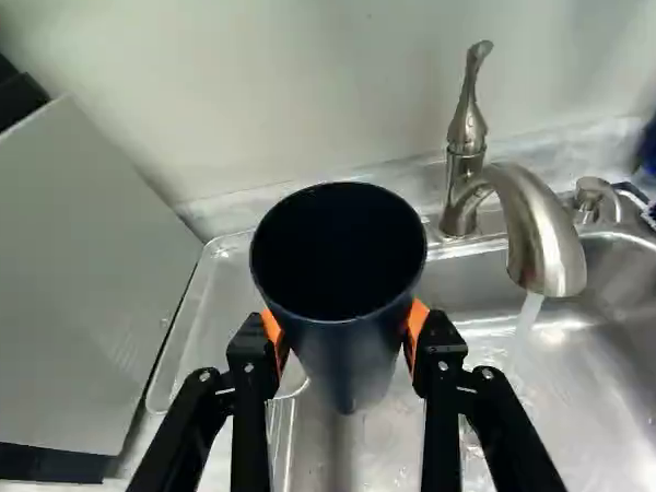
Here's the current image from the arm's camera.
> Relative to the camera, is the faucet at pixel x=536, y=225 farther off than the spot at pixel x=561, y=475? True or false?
False
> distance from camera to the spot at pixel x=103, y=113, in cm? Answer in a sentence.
From where the picture was taken, the spot at pixel x=103, y=113 is about 42.0cm away.
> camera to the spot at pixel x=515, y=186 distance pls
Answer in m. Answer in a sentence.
The distance from the camera to the spot at pixel x=515, y=186 is 0.203m.
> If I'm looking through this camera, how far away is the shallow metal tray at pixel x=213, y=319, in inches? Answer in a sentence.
The distance between the lens and the shallow metal tray at pixel x=213, y=319 is 17.7in.
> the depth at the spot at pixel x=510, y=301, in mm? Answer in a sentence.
The camera is separated from the spot at pixel x=510, y=301 by 482mm.
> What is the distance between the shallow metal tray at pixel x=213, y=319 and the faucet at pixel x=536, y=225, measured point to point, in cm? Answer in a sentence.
A string stretched from the shallow metal tray at pixel x=213, y=319 to the faucet at pixel x=536, y=225 would measure 45.8cm.
